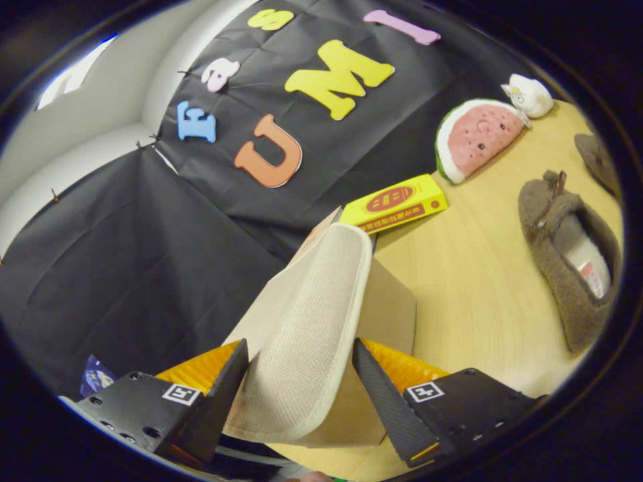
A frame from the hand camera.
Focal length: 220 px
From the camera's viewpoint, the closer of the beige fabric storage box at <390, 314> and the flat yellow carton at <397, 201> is the beige fabric storage box.
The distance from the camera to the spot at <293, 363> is 102 mm.
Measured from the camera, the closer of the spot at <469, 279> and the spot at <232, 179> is the spot at <469, 279>.
